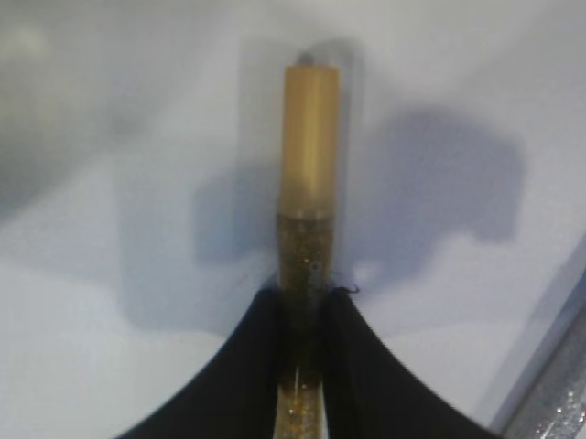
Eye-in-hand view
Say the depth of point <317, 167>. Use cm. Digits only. 10.1
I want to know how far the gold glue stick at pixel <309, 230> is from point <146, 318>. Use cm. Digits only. 5.4
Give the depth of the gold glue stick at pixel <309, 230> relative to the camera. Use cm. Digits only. 10.4
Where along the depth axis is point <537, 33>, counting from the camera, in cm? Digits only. 10.5
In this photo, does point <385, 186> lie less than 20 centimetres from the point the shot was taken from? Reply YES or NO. YES.
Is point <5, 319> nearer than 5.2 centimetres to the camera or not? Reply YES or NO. NO.
